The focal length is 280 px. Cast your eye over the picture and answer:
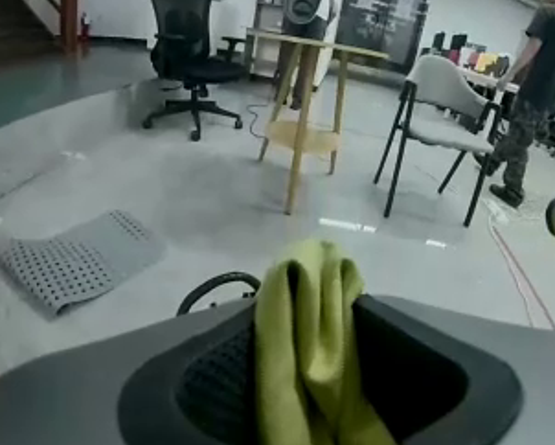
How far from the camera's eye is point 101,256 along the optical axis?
890mm

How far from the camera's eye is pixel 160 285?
2.815 feet

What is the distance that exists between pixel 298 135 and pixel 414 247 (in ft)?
2.294

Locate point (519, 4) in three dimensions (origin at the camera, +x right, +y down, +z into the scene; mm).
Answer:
(4417, -3796, 2961)

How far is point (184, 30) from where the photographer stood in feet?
5.336

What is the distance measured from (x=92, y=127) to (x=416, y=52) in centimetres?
508.0

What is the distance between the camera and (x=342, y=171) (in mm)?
1615

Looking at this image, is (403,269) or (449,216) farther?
(449,216)

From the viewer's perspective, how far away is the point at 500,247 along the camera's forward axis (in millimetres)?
1177

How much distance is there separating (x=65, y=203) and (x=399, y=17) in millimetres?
5304

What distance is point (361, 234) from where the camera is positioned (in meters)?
1.181

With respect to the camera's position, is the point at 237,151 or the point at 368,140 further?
the point at 368,140

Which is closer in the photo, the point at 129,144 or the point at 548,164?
the point at 129,144

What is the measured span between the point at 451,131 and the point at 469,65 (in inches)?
113.07

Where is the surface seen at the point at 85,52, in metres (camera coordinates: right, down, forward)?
(-2.331, -1.850, 2.586)

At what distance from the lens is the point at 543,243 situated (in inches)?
47.65

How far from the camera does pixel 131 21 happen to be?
11.405 feet

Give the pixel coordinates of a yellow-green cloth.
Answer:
(324,416)
